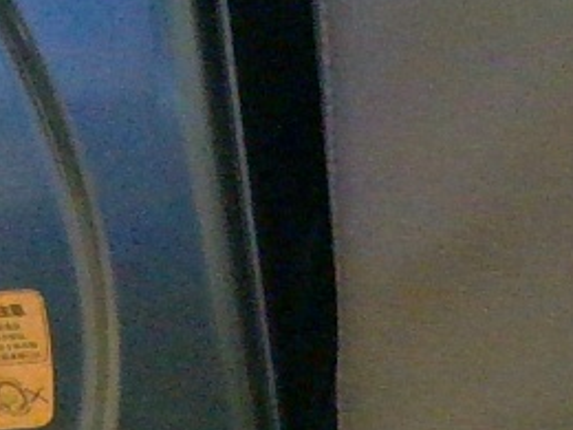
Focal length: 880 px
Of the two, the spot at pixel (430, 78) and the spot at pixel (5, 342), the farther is the spot at pixel (5, 342).
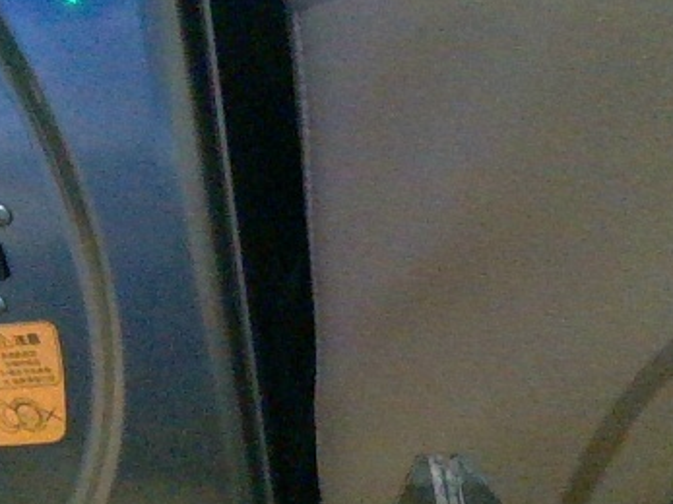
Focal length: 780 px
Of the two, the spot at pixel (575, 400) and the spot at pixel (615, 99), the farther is the spot at pixel (575, 400).
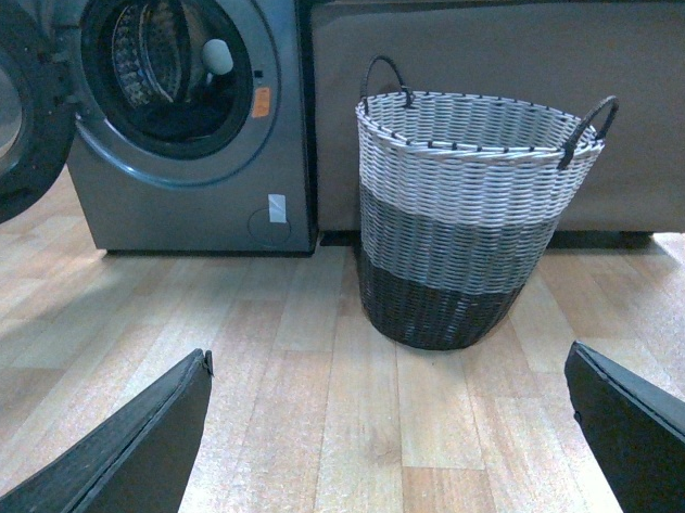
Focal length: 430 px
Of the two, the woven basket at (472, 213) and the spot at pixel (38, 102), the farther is the spot at pixel (38, 102).
